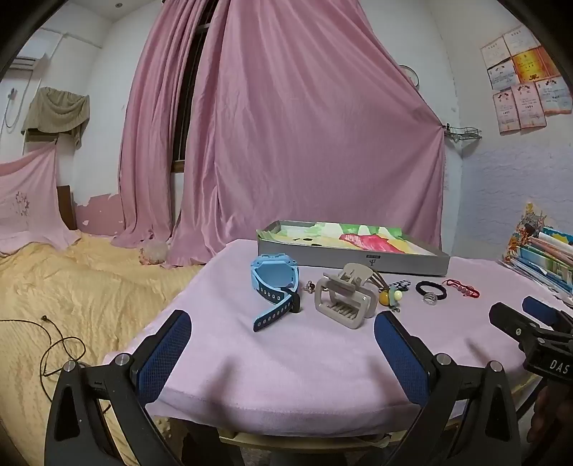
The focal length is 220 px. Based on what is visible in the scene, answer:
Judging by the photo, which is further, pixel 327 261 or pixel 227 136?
pixel 227 136

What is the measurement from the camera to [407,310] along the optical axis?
22.5 cm

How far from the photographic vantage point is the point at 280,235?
516 mm

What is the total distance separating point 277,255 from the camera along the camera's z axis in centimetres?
26.0

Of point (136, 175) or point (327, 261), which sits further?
point (136, 175)

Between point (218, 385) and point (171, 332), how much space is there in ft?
0.21

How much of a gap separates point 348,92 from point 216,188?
3.075 feet

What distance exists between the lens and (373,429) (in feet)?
0.34

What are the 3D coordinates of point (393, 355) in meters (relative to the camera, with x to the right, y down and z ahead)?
(0.050, 0.048, 0.083)

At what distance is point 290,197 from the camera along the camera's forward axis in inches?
44.77

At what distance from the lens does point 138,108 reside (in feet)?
3.79

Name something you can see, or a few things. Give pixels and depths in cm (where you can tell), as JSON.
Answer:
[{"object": "yellow cover", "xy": [72, 287]}, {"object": "light blue smartwatch", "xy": [274, 278], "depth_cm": 26.1}]

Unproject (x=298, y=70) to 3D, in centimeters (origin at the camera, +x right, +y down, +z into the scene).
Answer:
(9.1, -107.6, 99.4)

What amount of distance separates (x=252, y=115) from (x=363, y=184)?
72.2 centimetres

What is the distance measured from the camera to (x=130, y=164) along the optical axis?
129.1cm

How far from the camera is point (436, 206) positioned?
1.12m

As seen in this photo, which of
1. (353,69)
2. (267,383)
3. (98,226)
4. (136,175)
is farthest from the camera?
(98,226)

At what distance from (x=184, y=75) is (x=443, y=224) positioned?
209.9 centimetres
